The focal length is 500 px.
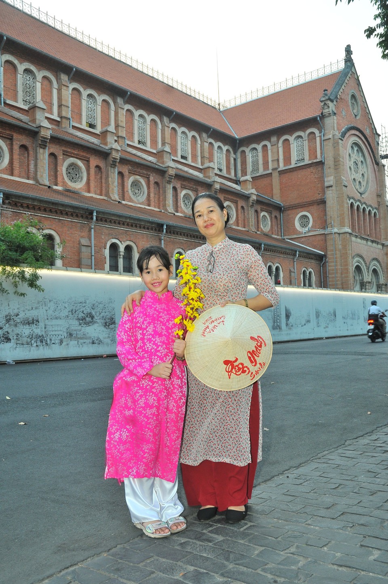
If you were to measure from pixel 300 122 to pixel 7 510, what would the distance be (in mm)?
43824

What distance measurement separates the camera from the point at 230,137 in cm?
4512

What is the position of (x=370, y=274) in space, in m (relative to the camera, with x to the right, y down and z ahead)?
(15.17, -1.55, 42.97)

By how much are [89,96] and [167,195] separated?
335 inches

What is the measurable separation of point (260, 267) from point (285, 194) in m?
41.7

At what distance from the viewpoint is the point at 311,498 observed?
11.3 ft

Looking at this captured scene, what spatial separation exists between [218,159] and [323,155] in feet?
29.2

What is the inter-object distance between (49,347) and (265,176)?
106 ft

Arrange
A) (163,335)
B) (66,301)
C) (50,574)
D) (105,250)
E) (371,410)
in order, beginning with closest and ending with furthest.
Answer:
(50,574), (163,335), (371,410), (66,301), (105,250)

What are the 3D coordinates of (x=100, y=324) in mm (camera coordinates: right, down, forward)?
(-3408, 1200, 18203)

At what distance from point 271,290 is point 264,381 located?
6857 millimetres

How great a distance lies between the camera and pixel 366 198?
148ft

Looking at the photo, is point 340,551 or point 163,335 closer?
point 340,551

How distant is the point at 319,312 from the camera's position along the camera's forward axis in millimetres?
28094

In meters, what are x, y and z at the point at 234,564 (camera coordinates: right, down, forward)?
(0.20, 1.35, 2.48)

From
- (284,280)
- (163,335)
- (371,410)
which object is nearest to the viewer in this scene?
(163,335)

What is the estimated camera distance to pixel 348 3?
8133 millimetres

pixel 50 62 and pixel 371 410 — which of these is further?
pixel 50 62

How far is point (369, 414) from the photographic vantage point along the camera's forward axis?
6426mm

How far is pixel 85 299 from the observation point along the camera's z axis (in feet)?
58.6

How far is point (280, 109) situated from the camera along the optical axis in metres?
46.1

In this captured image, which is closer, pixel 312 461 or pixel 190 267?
pixel 190 267

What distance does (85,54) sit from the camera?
3519cm
